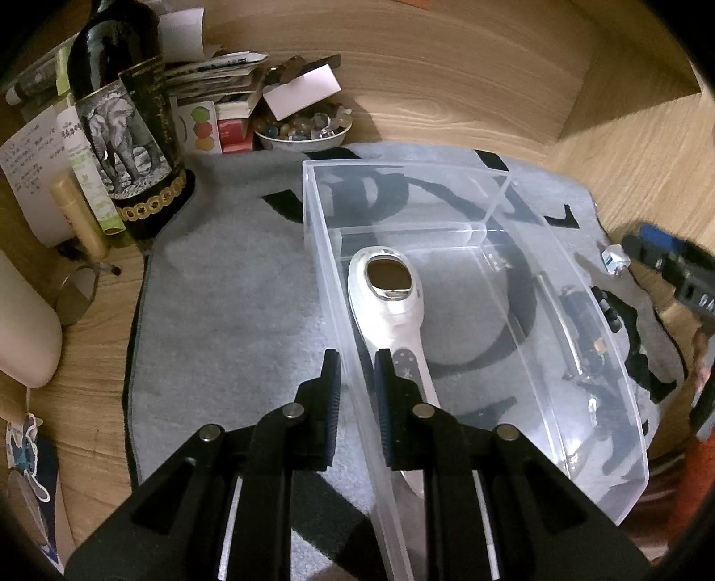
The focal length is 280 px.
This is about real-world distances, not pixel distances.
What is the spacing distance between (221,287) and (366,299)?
0.106 m

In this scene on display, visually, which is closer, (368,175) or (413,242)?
(368,175)

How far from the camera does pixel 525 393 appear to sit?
166 mm

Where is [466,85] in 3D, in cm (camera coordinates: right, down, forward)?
(15.5, -29.2, 28.9)

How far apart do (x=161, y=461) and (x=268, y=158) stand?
0.854 ft

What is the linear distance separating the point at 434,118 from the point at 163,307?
1.323ft

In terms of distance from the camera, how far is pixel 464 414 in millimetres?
154

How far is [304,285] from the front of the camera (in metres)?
0.191

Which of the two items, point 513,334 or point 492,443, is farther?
point 513,334

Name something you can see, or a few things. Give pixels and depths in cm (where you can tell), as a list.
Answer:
- white cylinder (22, 330)
- clear plastic bin (594, 340)
- small white charger (615, 258)
- grey mat (232, 286): 18.2 cm
- dark bottle (129, 134)

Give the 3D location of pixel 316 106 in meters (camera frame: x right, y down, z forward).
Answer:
(-0.046, -0.205, 0.257)

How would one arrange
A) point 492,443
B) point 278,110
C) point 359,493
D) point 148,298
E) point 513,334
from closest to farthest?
1. point 492,443
2. point 359,493
3. point 148,298
4. point 513,334
5. point 278,110

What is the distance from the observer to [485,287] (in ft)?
0.704

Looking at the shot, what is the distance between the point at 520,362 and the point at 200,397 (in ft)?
0.738

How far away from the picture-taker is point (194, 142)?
0.644 feet

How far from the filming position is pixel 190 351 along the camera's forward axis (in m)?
0.153

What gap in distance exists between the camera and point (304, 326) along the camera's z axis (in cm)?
17.5

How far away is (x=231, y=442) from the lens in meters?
0.066
